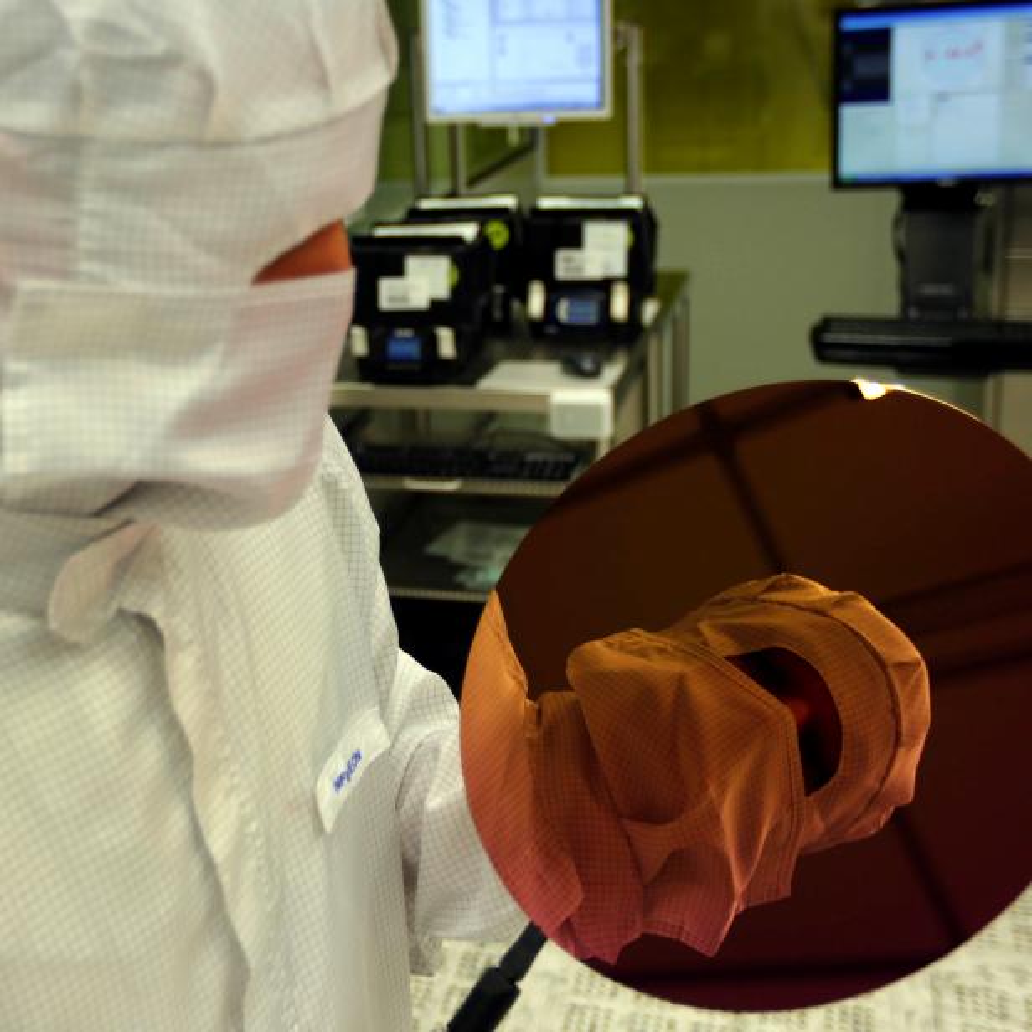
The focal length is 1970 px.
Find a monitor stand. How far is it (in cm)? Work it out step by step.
Pixel: (944, 253)
Opposite edges: (940, 186), (947, 319)
Size in the image = √((947 - 940)² + (319 - 186)²) = 133 px
True size ≈ 24.4 cm
Depth = focal length · true size / size in the image = 1970 · 24.4 / 133 = 361.4 cm
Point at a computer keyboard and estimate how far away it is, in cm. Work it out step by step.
Pixel: (466, 463)
Opposite edges: (354, 458), (582, 464)
Size in the image = √((582 - 354)² + (464 - 458)²) = 228 px
True size ≈ 37.0 cm
Depth = focal length · true size / size in the image = 1970 · 37.0 / 228 = 319.7 cm
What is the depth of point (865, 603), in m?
1.58
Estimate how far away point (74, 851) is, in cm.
150.3
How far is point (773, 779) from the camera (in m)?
1.59
